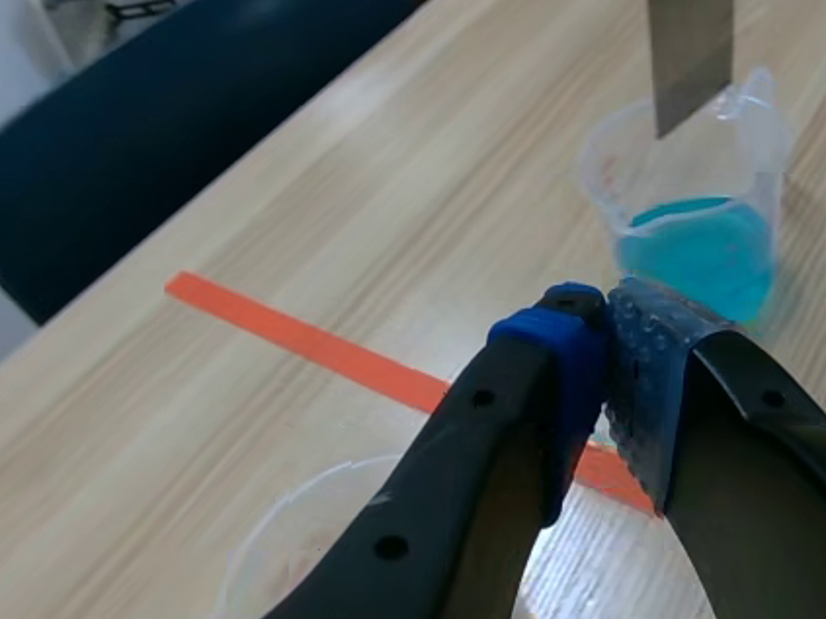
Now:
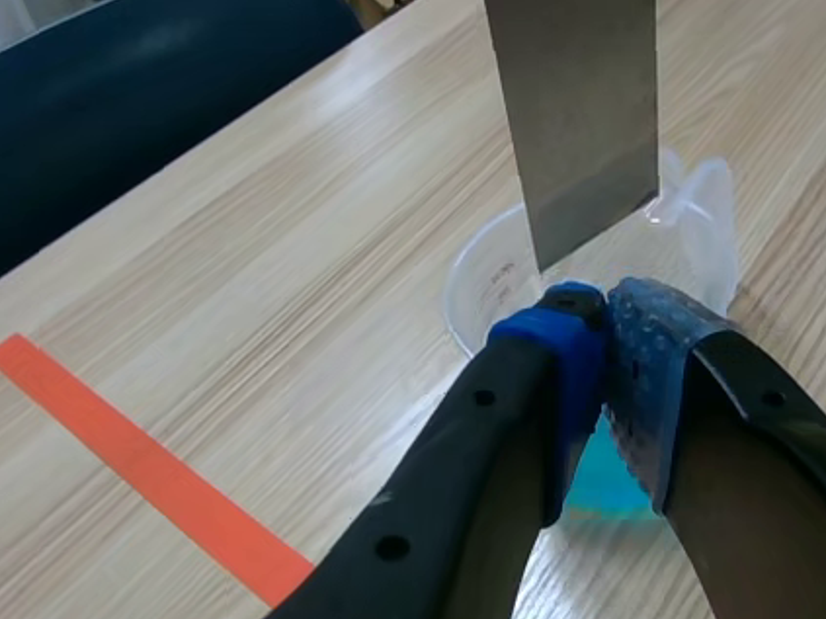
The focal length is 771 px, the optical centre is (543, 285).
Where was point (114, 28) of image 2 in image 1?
[205, 20]
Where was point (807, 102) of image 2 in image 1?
[818, 31]
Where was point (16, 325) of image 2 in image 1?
[181, 265]
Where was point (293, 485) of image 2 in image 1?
[452, 348]
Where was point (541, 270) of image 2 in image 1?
[662, 138]
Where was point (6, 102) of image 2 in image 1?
[128, 90]
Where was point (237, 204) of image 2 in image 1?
[344, 156]
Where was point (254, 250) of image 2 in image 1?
[370, 190]
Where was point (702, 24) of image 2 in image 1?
out of view
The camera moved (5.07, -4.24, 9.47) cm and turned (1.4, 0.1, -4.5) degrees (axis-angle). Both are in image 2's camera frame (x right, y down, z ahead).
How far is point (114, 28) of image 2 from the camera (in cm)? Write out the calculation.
In image 1: (205, 20)
Lens distortion: small
With the camera's turn undone = (205, 20) rotated by (-1.4, -0.1, 4.5) degrees = (227, 15)
Parallax in x = 227 − 114 = 113 px
Pixels from centre = 227 − 543 = -316 px
Depth = (focal length × move right − pixels from centre × move ahead) / parallax = (771 × 5.07 − (-316) × 9.47) / 113 = (3908.97 − (-2992.52)) / 113 = 6901.49 / 113 = 61.1 cm
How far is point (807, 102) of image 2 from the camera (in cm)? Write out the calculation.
In image 1: (818, 31)
Lens distortion: small
With the camera's turn undone = (818, 31) rotated by (-1.4, -0.1, 4.5) degrees = (833, 74)
Parallax in y = 74 − 102 = -28 px
Pixels from centre = 74 − 285 = -211 px
Depth = (focal length × move down − pixels from centre × move ahead) / parallax = (771 × (-4.24) − (-211) × 9.47) / (-28) = (-3269.04 − (-1998.17)) / (-28) = -1270.87 / (-28) = 45.4 cm
